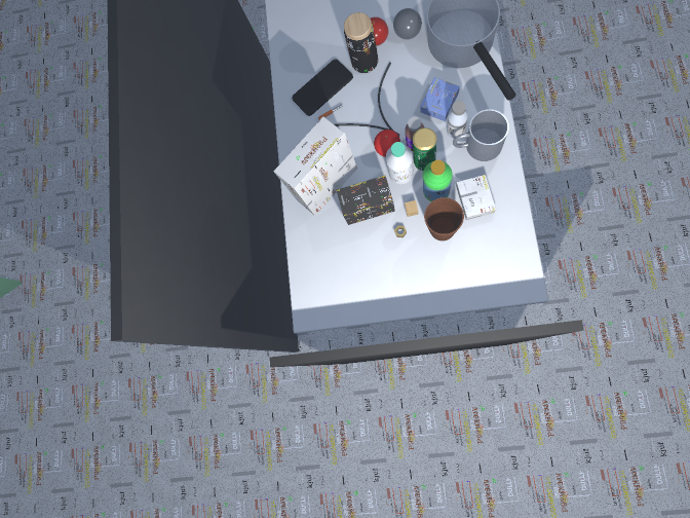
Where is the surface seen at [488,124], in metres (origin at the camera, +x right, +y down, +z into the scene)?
(0.343, -0.322, 1.206)

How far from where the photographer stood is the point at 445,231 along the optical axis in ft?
3.915

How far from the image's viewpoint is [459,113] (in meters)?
1.126

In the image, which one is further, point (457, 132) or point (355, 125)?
point (355, 125)

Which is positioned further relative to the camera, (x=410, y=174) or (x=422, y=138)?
(x=410, y=174)

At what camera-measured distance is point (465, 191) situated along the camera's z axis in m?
1.179

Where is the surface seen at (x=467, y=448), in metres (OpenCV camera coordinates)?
(0.444, 0.683, 1.823)

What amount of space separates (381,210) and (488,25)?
22.05 inches

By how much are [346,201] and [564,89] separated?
4.420 ft

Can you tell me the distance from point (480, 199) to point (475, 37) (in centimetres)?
43.8

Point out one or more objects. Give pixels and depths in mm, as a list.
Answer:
- pot (465,30): 1286 mm
- jar (360,42): 1180 mm
- bottle (457,119): 1148 mm

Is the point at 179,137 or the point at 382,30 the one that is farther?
the point at 382,30

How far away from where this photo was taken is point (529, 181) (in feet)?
6.484

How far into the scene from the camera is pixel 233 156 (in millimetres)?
1527

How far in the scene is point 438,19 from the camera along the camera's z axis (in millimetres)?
1303

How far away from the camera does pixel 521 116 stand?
2032 mm

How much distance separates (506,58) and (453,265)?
1.315 metres

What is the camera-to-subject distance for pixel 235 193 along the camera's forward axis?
1.499 metres
